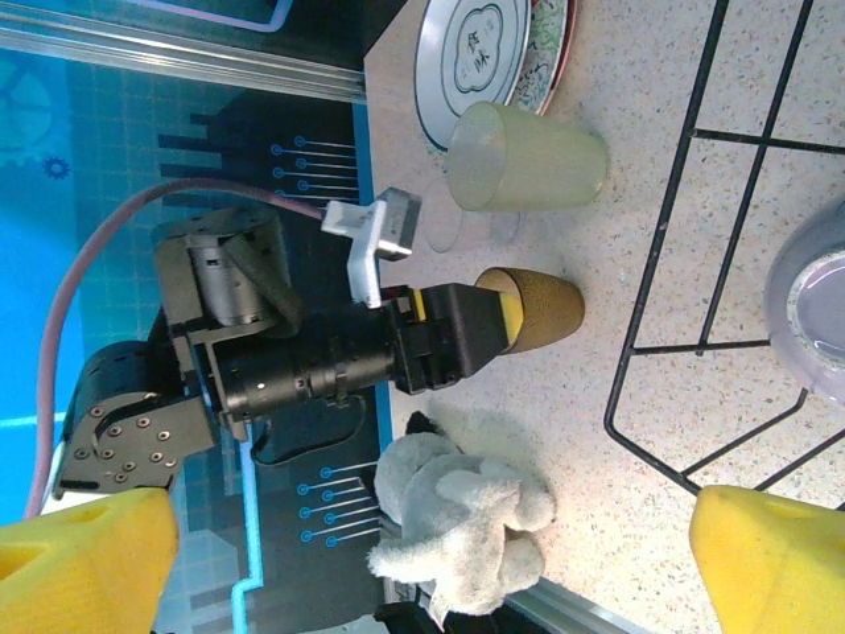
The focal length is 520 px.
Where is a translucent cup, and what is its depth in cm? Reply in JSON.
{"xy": [528, 156], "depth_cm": 36.4}
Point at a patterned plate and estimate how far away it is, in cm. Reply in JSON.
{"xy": [482, 53], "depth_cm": 51.7}
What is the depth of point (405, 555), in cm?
44.3
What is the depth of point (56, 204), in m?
0.68
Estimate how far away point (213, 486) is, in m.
0.74
